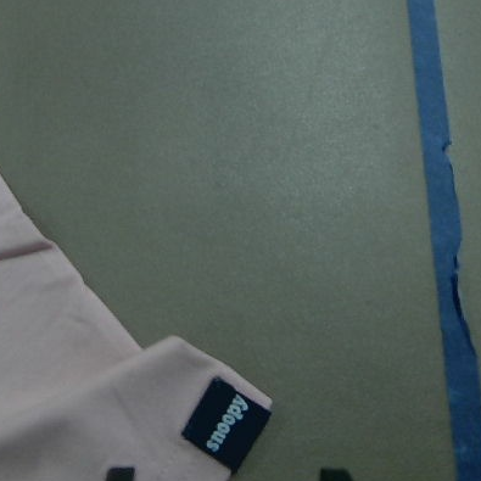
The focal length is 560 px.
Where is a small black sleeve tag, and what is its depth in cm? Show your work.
Location: (228, 421)
Opposite edges: (206, 452), (243, 396)
Span in the image = sqrt((243 - 206)^2 + (452 - 396)^2) = 67 px
Real span: about 2.0 cm
Distance from the camera = focal length * real span / span in the image = 560 * 2.0 / 67 = 16.7 cm
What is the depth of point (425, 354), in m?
0.175
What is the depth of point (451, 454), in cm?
16.6
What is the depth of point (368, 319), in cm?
18.0
